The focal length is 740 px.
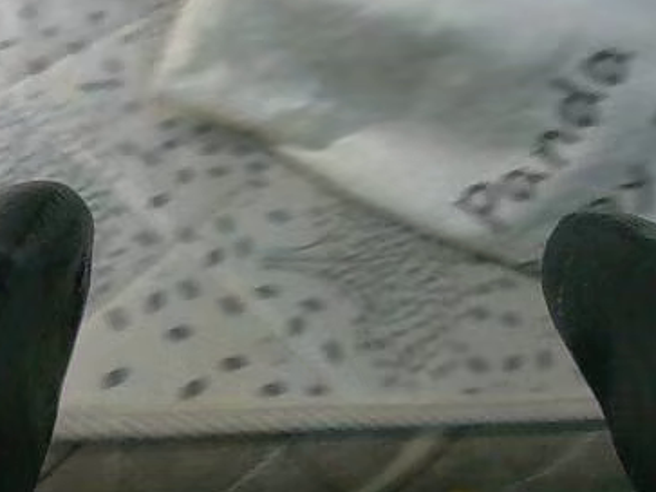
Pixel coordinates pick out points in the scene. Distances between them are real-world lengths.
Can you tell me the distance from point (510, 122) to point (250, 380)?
0.15 meters

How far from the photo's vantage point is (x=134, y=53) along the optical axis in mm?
327

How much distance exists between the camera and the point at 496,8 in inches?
11.05

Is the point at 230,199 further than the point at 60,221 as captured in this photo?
Yes

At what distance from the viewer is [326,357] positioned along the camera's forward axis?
0.28 metres

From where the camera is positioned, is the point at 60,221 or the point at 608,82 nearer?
the point at 60,221

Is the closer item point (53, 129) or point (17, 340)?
point (17, 340)

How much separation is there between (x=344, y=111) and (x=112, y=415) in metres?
0.16

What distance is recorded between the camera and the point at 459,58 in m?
0.29

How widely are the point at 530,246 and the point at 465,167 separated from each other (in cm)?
4.5

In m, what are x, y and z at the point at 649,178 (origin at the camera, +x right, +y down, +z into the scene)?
(0.128, -0.028, 0.299)

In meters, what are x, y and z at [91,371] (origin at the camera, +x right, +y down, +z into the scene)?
(-0.080, 0.042, 0.247)

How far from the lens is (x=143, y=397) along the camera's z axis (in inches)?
9.83

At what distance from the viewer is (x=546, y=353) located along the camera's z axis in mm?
321

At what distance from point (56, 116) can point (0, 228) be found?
0.23 m

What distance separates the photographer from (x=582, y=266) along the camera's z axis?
98 millimetres

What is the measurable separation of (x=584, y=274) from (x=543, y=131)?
21.4 cm

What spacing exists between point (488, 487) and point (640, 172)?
144 millimetres

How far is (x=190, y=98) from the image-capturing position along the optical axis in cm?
30.4

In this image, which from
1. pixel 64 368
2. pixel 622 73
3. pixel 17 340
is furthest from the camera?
pixel 622 73

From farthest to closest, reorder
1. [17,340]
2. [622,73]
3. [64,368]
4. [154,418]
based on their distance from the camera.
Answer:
[622,73]
[154,418]
[64,368]
[17,340]

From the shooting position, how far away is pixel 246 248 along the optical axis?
0.963ft

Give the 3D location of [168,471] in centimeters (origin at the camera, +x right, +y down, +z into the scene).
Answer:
(-5.5, 7.7, 25.5)
